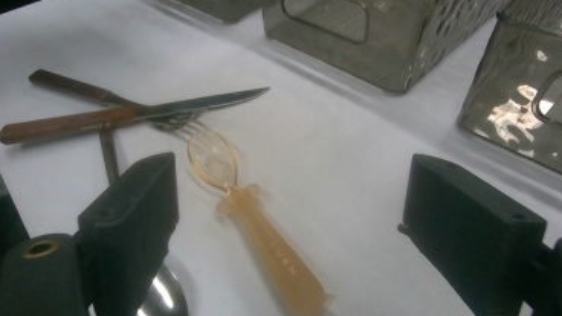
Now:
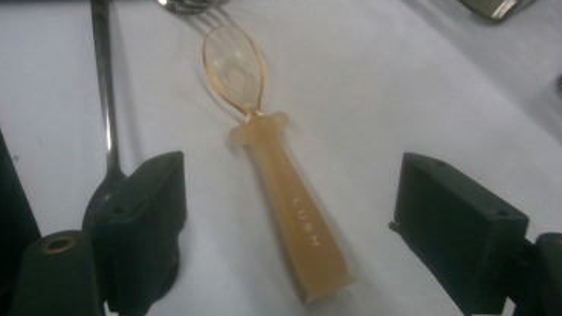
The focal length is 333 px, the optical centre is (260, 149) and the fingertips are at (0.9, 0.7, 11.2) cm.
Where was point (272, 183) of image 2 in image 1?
[254, 238]
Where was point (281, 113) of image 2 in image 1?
[254, 185]
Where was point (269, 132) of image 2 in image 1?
[246, 200]
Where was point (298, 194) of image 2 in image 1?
[274, 239]
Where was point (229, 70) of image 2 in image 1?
[210, 162]
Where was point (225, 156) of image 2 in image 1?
[215, 226]
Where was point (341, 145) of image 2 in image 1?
[305, 201]
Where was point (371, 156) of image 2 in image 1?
[330, 204]
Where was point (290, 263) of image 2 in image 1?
[277, 296]
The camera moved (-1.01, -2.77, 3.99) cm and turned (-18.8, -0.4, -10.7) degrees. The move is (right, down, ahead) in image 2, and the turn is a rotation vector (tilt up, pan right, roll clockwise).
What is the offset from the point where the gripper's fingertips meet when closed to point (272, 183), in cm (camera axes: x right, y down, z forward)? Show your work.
Match in image 1: (254, 238)
Lens distortion: small
Without the rotation = (254, 238) rotated by (18.8, 0.4, 10.7) degrees = (251, 125)
Parallax in y = 125 - 183 = -58 px
Pixels from centre = 125 - 149 = -24 px
Depth = (focal length × move down - pixels from centre × move ahead) / parallax = (333 × (-2.77) - (-24) × 3.99) / (-58) = (-922.41 - (-95.76)) / (-58) = -826.65 / (-58) = 14.3 cm
Right of the camera = (x - centre x) × depth / focal length = (272 - 260) × 14.3 / 333 = 0.5 cm
Down from the camera = (y - centre y) × depth / focal length = (183 - 149) × 14.3 / 333 = 1.5 cm
From the fingertips = (right, down, depth) - fingertips = (0.5, 1.5, 14.3) - (0.9, 0.7, 11.2) = (-0.4, 0.8, 3.1) cm
Between the fingers? no
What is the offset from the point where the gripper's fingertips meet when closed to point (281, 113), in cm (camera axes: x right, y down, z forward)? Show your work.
Match in image 1: (254, 185)
Lens distortion: small
Without the rotation = (254, 185) rotated by (18.8, 0.4, 10.7) degrees = (260, 73)
Parallax in y = 73 - 113 = -40 px
Pixels from centre = 73 - 149 = -76 px
Depth = (focal length × move down - pixels from centre × move ahead) / parallax = (333 × (-2.77) - (-76) × 3.99) / (-40) = (-922.41 - (-303.24)) / (-40) = -619.17 / (-40) = 15.5 cm
Right of the camera = (x - centre x) × depth / focal length = (281 - 260) × 15.5 / 333 = 1.0 cm
Down from the camera = (y - centre y) × depth / focal length = (113 - 149) × 15.5 / 333 = -1.7 cm
From the fingertips = (right, down, depth) - fingertips = (1.0, -1.7, 15.5) - (0.9, 0.7, 11.2) = (0.1, -2.4, 4.3) cm
Between the fingers? no
